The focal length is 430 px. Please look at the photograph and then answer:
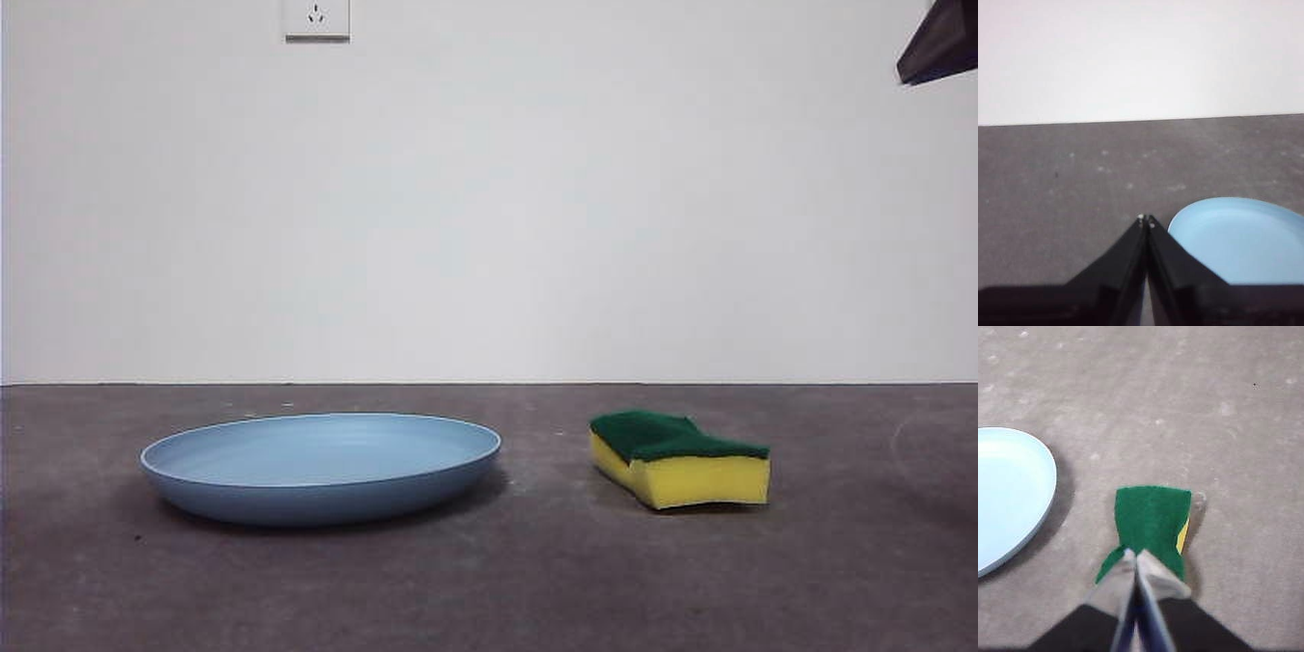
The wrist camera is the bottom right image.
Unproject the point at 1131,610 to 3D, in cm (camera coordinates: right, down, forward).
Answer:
(-0.2, 3.2, 11.4)

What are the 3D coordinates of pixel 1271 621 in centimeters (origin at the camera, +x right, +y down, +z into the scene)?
(9.5, 9.7, 32.1)

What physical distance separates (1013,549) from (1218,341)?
1.299 feet

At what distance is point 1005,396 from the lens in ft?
1.88

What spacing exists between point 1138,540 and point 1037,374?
351 millimetres

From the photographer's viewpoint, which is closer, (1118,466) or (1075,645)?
(1075,645)

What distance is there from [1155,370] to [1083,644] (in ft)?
1.70

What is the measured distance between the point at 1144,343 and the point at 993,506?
32.3 centimetres

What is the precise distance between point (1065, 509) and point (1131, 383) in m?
0.21

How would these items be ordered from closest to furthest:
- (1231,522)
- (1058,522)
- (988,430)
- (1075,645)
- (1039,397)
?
(1075,645) < (1231,522) < (1058,522) < (988,430) < (1039,397)

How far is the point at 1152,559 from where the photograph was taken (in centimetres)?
12.6

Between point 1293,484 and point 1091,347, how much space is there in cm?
36.9

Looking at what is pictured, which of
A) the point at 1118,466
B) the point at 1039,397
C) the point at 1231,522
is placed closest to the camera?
the point at 1231,522

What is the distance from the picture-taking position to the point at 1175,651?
80mm

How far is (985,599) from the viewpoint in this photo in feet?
1.22

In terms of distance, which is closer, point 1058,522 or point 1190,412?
point 1058,522

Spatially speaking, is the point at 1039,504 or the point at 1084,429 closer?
the point at 1039,504

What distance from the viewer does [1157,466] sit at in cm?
44.6

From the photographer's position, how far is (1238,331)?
59.5 centimetres

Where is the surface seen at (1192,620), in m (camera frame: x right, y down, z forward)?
(0.011, 0.027, 0.090)

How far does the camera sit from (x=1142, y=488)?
378 millimetres

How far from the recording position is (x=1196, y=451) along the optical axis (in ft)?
1.48

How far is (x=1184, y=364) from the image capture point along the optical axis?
564 mm
